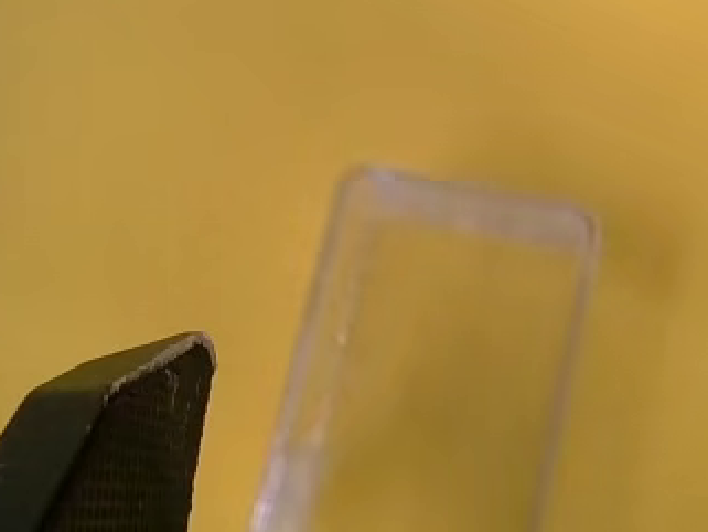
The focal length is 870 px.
Prompt: Identify whichever of the spot at [413, 438] and the spot at [60, 418] lies farther from the camera.
Response: The spot at [413, 438].

Prompt: Find the real distance, not the image one, between the spot at [448, 524] and the spot at [413, 438].
Response: 1.4 cm.

Prompt: How far is the spot at [402, 497] from where the picture was taken?
Response: 12.6 cm.

Prompt: What's the depth to the spot at [506, 398]?
Response: 12.6 cm.

Prompt: Does the spot at [495, 160] fall at a range of less than 33 cm from the camera? Reply YES or NO.
Response: YES.

Prompt: Depth of the spot at [618, 378] from the viewer?
Response: 12.0 cm.

Prompt: What's the depth to the spot at [448, 524]?
Response: 12.3 cm.

Prompt: The spot at [495, 160] is how far from the spot at [506, 398]?
Response: 3.8 cm.

